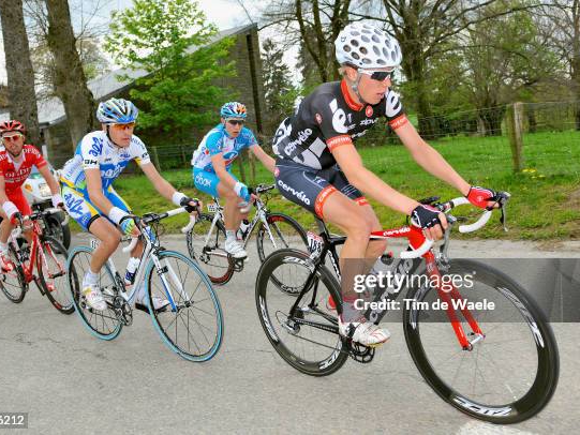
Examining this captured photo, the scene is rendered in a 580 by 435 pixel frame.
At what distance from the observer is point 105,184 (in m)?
5.13

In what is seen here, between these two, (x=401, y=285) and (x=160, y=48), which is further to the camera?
(x=160, y=48)

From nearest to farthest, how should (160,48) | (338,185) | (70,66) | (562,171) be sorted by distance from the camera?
(338,185) → (562,171) → (70,66) → (160,48)

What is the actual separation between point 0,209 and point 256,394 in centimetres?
424

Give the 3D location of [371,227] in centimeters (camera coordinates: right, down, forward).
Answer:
(52, 6, 351)

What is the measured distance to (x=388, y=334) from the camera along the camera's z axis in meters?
3.33

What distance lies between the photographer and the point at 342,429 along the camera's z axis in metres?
3.12

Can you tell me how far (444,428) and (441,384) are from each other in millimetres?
265

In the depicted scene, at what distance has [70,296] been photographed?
5457 millimetres

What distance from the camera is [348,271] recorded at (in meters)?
3.42

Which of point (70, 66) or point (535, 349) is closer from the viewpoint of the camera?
point (535, 349)

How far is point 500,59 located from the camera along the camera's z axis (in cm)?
3645

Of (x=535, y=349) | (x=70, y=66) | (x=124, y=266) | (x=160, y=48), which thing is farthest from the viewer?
(x=160, y=48)

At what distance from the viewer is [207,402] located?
11.8ft

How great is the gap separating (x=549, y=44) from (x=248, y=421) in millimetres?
38449

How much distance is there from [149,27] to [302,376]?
86.4 ft

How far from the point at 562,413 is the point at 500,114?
10.0 m

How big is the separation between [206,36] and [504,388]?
27815 mm

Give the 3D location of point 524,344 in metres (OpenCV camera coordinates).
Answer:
(1.17, 0.64, 2.79)

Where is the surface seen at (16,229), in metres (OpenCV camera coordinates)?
(-3.10, 0.14, 6.23)

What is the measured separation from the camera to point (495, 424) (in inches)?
118

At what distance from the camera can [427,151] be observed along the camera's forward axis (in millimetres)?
3513

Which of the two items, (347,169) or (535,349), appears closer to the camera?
(535,349)
